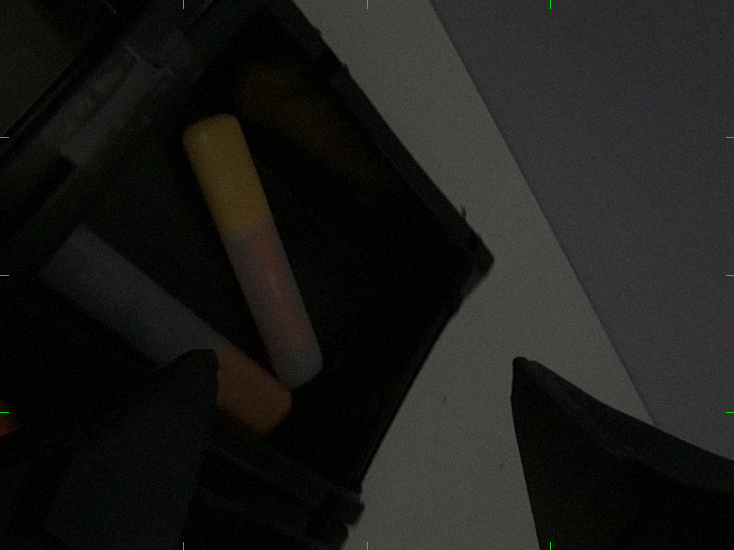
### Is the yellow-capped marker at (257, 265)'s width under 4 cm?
yes

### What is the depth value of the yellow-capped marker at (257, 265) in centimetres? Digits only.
23.3

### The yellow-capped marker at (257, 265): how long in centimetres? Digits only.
11.9

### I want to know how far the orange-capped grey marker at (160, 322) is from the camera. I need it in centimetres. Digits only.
19.9

